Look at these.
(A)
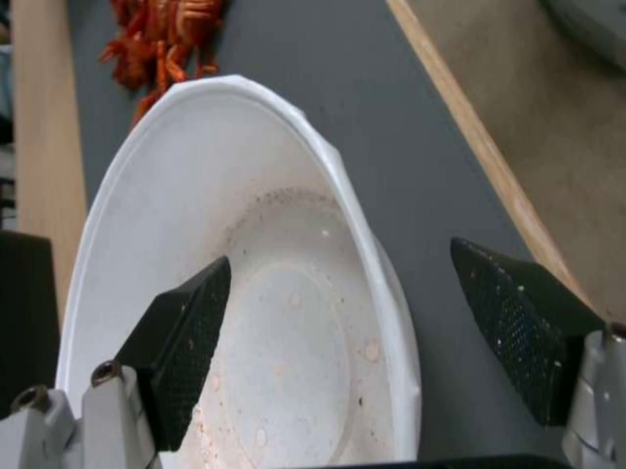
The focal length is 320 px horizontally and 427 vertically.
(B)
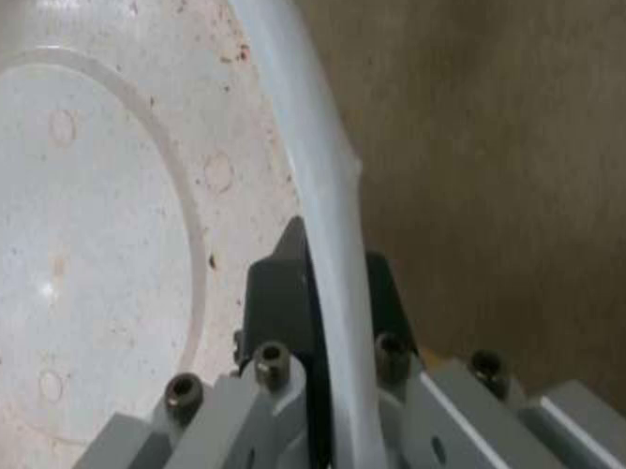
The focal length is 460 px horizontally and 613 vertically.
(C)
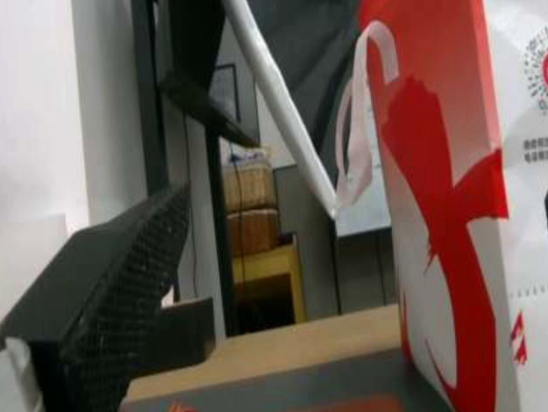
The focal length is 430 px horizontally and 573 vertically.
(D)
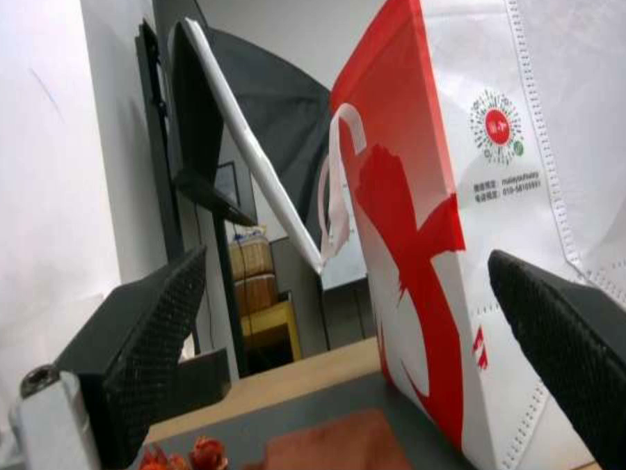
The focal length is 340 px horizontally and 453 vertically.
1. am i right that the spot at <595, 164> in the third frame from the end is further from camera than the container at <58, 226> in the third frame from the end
Yes
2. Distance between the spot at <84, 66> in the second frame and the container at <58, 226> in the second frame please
4.9 cm
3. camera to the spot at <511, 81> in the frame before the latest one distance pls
Looks like 25.3 cm.
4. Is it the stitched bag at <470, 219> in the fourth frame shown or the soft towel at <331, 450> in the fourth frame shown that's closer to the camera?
The stitched bag.
